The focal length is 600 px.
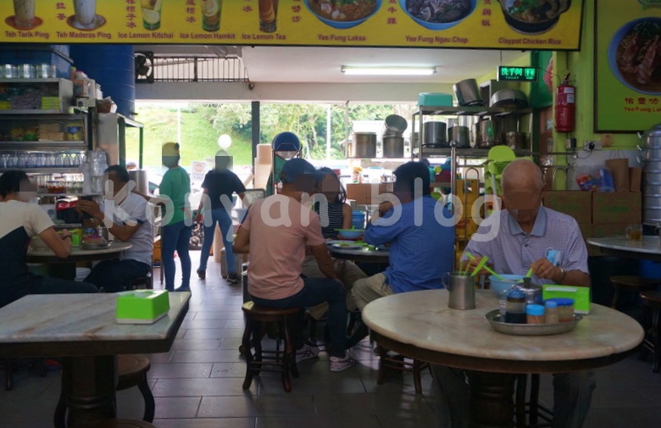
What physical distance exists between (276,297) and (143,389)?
118cm

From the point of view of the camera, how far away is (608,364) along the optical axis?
2.02 m

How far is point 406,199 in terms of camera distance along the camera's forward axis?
426cm

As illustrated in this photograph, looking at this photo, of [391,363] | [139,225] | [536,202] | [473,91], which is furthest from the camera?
[473,91]

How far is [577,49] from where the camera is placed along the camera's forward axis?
6.20 m

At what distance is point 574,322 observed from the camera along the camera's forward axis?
2.17 meters

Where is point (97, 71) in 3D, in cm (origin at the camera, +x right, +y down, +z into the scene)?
(-317, -193, 800)

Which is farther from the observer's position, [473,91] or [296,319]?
[473,91]

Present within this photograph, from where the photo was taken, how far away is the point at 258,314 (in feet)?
13.4

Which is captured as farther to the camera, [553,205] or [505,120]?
[505,120]

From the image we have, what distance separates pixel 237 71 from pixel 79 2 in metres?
6.96

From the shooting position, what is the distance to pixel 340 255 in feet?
15.6

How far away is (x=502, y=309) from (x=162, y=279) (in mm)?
6158

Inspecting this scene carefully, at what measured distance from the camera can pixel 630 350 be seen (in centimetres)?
203

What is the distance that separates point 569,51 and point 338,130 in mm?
16278

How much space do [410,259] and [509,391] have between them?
167 centimetres

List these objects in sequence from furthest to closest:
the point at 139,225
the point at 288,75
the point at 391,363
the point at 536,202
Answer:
the point at 288,75 > the point at 139,225 > the point at 391,363 > the point at 536,202

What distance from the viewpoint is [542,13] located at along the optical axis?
6.12 meters

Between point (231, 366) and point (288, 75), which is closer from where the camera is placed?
point (231, 366)

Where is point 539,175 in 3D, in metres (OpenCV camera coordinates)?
(1.01, -0.19, 2.95)

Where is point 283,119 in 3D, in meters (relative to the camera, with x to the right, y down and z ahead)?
(-1.63, -3.25, 20.63)

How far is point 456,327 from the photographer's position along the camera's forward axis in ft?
7.31

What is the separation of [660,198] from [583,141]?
92cm
